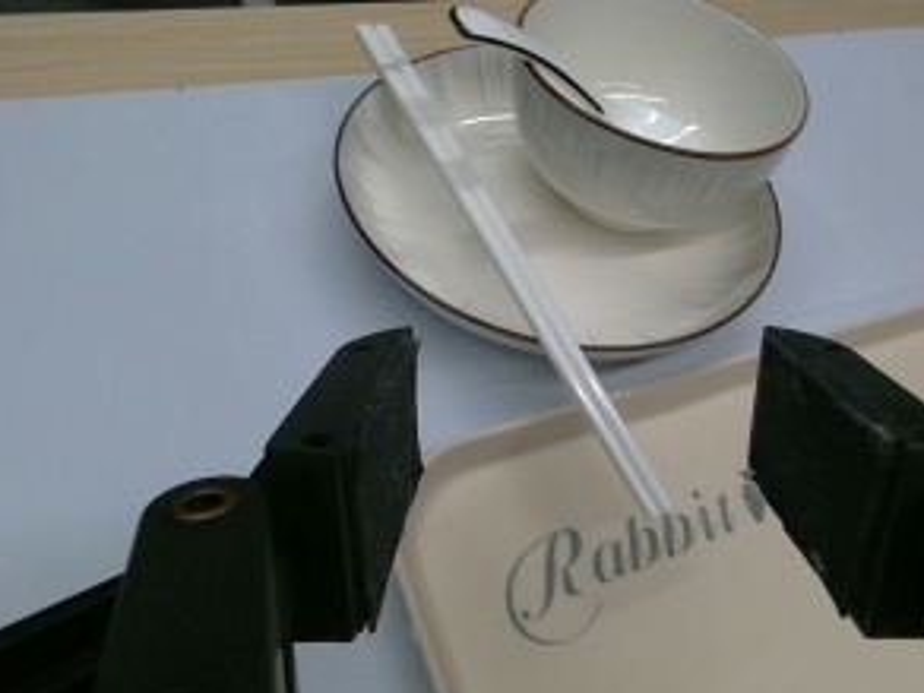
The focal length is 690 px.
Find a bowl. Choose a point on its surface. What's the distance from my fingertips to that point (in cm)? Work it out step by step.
Where the fingertips would meet: at (602, 392), depth ≈ 11.2 cm
Bowl: at (666, 166), depth ≈ 23.3 cm
Ahead = object depth - fingertip depth = 23.3 - 11.2 = 12.1 cm
Right of the fingertips ≈ 3.3 cm
Down from the fingertips ≈ -7.5 cm
Straight-line distance = √(ahead² + right² + down²) = √(12.1² + 3.3² + (-7.5)²) = 14.6 cm
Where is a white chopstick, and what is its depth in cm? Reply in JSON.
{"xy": [384, 52], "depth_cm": 28.8}
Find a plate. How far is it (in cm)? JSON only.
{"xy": [650, 289], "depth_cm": 28.4}
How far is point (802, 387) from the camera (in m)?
0.094
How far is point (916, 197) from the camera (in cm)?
37.0
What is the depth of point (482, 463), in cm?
22.6
